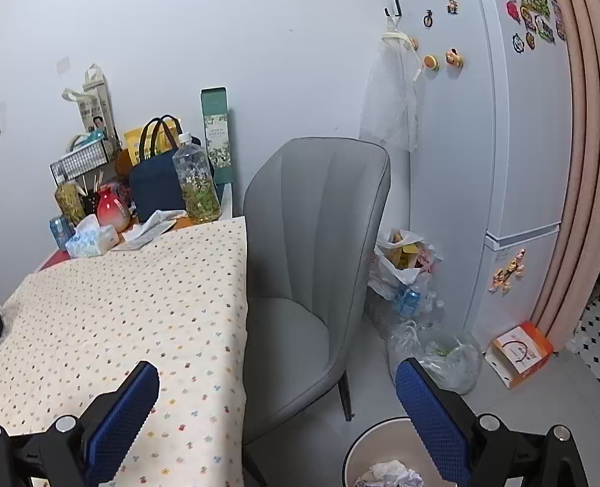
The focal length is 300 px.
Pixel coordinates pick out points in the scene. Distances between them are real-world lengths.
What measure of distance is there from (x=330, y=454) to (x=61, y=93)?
169.5 cm

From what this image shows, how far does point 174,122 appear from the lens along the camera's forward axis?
827 mm

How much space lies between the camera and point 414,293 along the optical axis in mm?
1016

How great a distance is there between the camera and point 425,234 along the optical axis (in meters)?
1.194

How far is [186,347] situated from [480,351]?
889 mm

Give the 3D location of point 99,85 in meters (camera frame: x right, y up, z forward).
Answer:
(-0.710, 0.611, 0.810)

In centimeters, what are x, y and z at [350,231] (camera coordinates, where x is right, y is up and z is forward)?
(10.0, 2.4, 59.1)

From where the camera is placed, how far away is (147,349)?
0.353 m

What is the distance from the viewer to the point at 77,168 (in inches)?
33.06

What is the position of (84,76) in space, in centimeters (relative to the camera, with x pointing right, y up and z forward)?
(-80.8, 68.6, 80.7)

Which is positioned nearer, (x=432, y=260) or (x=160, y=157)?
(x=160, y=157)

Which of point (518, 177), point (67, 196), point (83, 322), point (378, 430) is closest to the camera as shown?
point (83, 322)

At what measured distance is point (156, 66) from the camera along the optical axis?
0.872 meters

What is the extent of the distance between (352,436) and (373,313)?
23.39 inches

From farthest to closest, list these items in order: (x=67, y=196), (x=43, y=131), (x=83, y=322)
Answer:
(x=43, y=131) > (x=67, y=196) > (x=83, y=322)

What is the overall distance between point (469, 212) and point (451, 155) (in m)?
0.198

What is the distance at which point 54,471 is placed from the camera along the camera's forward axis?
3.5 cm

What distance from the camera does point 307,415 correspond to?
95.8cm

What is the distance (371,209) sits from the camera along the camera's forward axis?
21.23 inches

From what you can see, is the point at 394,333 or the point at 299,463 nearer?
the point at 299,463

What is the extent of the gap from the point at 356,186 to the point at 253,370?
0.478 metres

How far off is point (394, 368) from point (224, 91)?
1139 millimetres

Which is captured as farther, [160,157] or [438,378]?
[438,378]
